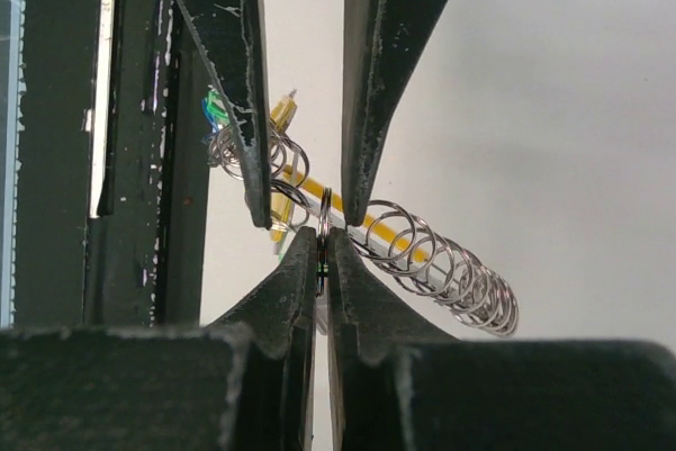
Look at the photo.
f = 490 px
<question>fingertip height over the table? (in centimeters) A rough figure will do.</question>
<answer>29</answer>
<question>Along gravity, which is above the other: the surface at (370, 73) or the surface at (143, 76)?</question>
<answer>surface at (370, 73)</answer>
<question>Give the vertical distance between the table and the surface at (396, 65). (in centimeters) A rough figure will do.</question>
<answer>33</answer>
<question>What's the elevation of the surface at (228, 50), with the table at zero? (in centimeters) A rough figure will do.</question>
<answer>33</answer>
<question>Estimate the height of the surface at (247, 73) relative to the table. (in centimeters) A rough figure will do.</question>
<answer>32</answer>
